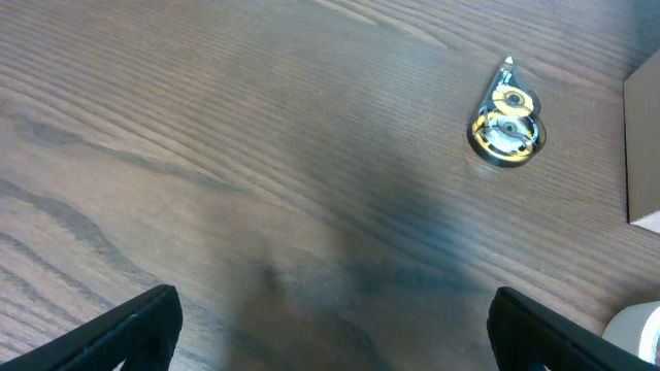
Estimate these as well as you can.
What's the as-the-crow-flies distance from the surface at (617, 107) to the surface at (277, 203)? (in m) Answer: 0.264 metres.
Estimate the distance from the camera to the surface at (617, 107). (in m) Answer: 0.252 metres.
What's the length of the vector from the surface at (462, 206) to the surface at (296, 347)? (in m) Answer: 0.124 metres.
